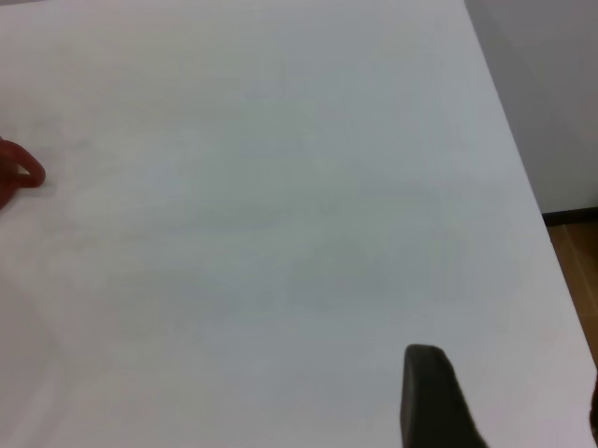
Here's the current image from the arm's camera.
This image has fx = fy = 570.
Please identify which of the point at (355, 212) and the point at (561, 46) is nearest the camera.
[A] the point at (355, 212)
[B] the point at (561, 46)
[A] the point at (355, 212)
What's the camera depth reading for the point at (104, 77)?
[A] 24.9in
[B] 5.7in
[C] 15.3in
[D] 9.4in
[A] 24.9in
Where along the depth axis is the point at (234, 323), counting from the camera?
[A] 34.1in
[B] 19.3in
[B] 19.3in
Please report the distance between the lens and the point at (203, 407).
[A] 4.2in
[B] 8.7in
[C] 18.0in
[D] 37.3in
[C] 18.0in
